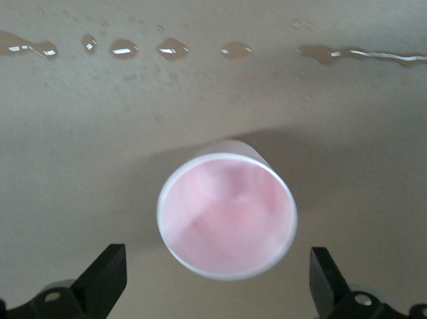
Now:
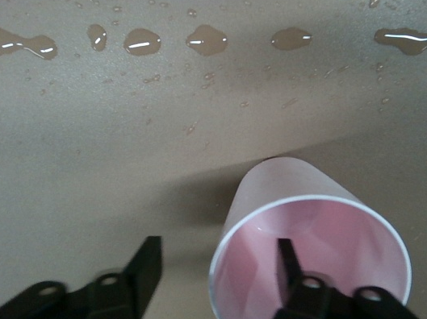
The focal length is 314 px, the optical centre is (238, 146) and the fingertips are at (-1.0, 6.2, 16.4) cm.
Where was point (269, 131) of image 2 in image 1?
[218, 119]
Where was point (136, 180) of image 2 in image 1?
[116, 156]
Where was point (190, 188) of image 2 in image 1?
[158, 162]
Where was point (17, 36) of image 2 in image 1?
[27, 41]
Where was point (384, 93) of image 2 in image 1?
[306, 93]
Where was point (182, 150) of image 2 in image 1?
[152, 132]
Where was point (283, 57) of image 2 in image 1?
[230, 64]
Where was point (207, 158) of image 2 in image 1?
[171, 139]
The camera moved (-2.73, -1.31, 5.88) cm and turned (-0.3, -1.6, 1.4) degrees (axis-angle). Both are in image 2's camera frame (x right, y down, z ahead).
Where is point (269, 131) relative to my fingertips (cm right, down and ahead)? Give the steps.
In image 1: (218, 119)
Lens distortion: small
Without the rotation = (218, 119) rotated by (0.3, 1.6, -1.4) degrees = (226, 118)
Disparity in x = 226 − 269 = -43 px
Pixels from centre = 226 − 238 = -12 px
Depth = (focal length × move right − pixels from centre × move ahead) / disparity = (314 × (-2.73) − (-12) × 5.88) / (-43) = (-857.22 − (-70.56)) / (-43) = -786.66 / (-43) = 18.3 cm
Right of the camera = (x − centre x) × depth / focal length = (269 − 238) × 18.3 / 314 = 1.8 cm
Down from the camera = (y − centre y) × depth / focal length = (131 − 146) × 18.3 / 314 = -0.9 cm
From the fingertips = (right, down, depth) − fingertips = (1.8, -0.9, 18.3) − (-1.0, 6.2, 16.4) = (2.8, -7.1, 1.9) cm
Between the fingers? no
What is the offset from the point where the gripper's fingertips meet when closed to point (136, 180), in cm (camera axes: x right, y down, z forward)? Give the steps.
In image 1: (116, 156)
Lens distortion: small
Without the rotation = (116, 156) rotated by (0.3, 1.6, -1.4) degrees = (126, 157)
Disparity in y = 157 − 180 = -23 px
Pixels from centre = 157 − 146 = 11 px
Depth = (focal length × move down − pixels from centre × move ahead) / disparity = (314 × (-1.31) − 11 × 5.88) / (-23) = (-411.34 − 64.68) / (-23) = -476.02 / (-23) = 20.7 cm
Right of the camera = (x − centre x) × depth / focal length = (136 − 238) × 20.7 / 314 = -6.7 cm
Down from the camera = (y − centre y) × depth / focal length = (180 − 146) × 20.7 / 314 = 2.2 cm
From the fingertips = (right, down, depth) − fingertips = (-6.7, 2.2, 20.7) − (-1.0, 6.2, 16.4) = (-5.7, -4.0, 4.3) cm
Between the fingers? no
